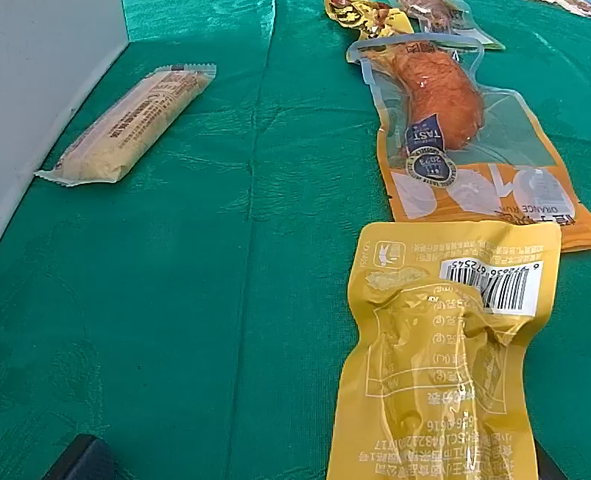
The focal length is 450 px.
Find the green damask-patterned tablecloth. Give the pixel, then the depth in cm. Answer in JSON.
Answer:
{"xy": [165, 320], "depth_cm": 13.5}

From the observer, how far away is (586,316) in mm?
133

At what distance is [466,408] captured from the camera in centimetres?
8.8

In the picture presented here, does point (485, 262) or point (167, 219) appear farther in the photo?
point (167, 219)

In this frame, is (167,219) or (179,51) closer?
(167,219)

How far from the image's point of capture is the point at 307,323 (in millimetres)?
133

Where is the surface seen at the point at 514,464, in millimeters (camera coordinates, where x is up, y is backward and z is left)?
(-47, -81, -48)

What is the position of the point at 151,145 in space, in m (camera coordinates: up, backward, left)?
(0.046, -0.204, 0.067)

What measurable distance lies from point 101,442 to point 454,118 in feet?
0.62

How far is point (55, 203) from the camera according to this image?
17.9 cm

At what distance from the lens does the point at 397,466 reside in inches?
3.37

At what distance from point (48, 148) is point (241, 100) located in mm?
105

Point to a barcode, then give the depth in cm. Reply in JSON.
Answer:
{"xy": [491, 287], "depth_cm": 11.9}

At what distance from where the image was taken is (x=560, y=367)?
0.12 m

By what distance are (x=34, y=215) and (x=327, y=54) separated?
197 millimetres

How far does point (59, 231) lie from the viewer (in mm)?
166

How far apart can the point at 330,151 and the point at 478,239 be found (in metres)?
0.08

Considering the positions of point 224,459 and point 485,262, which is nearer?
point 224,459

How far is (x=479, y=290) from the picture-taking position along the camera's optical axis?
0.12 m
